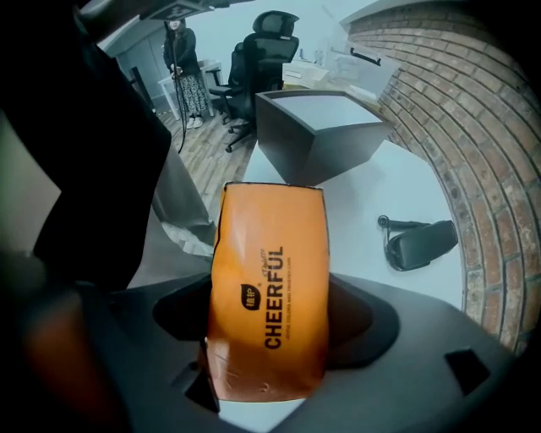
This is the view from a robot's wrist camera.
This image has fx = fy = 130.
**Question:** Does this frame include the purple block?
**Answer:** No.

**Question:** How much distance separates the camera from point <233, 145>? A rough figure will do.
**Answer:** 51 inches.

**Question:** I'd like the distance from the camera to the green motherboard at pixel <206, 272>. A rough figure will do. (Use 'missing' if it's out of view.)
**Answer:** missing

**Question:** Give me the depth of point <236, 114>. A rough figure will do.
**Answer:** 36 inches.

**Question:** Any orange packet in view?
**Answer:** Yes.

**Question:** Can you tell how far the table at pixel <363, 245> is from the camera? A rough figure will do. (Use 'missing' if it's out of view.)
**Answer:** 6 inches.

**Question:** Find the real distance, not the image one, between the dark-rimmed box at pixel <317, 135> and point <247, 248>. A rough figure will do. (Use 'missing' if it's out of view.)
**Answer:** 4 inches.

